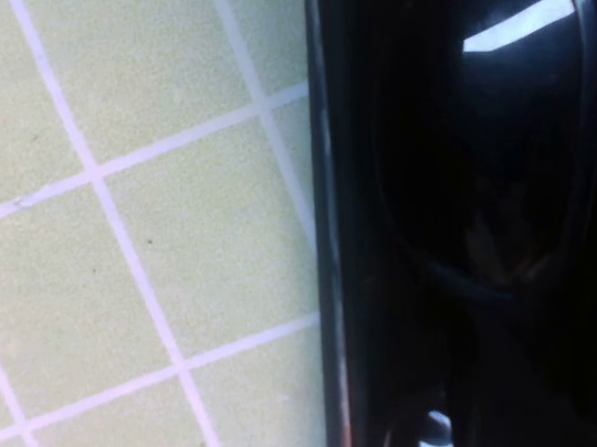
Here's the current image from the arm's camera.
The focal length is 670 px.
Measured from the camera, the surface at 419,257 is 5.0 inches away.
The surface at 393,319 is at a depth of 5.0 inches.
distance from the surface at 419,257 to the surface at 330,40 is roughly 1.7 inches
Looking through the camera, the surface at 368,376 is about 5.0 inches away.
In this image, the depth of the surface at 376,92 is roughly 5.0 inches.
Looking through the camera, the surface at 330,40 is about 4.9 inches away.
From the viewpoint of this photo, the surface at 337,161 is 5.0 inches away.
